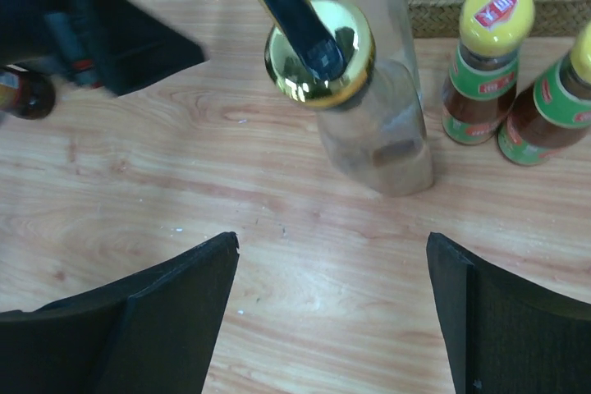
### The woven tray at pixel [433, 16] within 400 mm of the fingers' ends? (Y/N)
Y

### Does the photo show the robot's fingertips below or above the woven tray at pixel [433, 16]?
below

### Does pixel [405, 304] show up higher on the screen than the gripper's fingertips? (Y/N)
N

